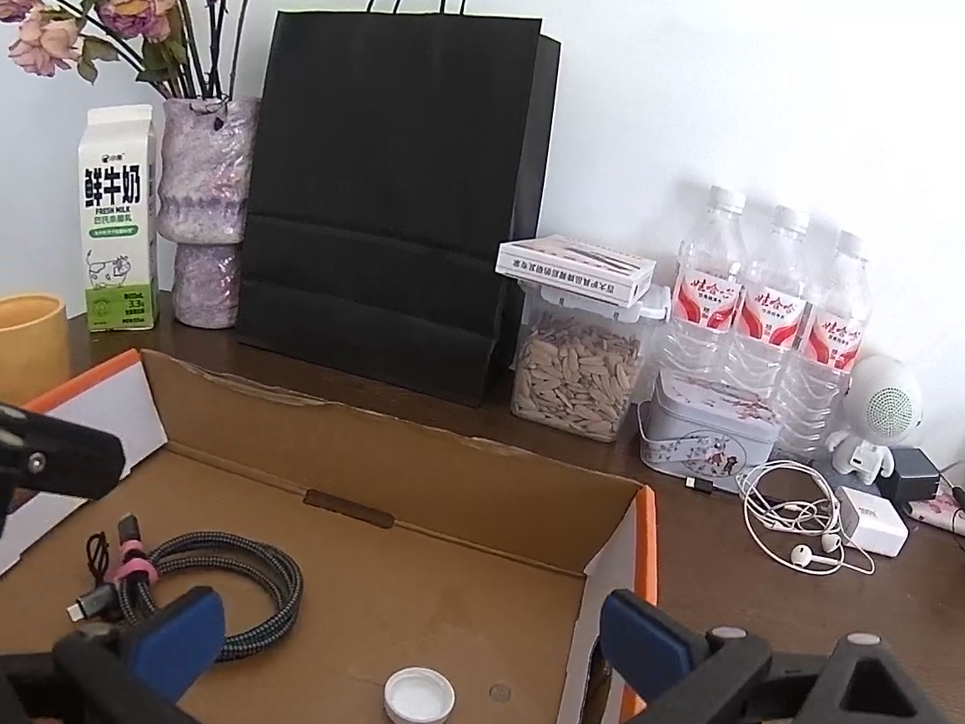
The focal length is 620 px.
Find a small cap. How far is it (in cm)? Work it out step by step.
Pixel: (419, 695)
Edges: (384, 699), (454, 699)
Span in pixels = 454 - 384 = 70 px
Physical span ≈ 3.0 cm
Distance from the camera = focal length · physical span / span in pixels = 620 · 3.0 / 70 = 26.6 cm
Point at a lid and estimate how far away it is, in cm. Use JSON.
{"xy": [739, 413], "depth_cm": 44.0}
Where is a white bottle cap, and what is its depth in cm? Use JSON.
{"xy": [726, 198], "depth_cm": 44.9}
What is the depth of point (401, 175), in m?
0.472
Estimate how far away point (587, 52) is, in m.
0.462
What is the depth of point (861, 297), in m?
0.426
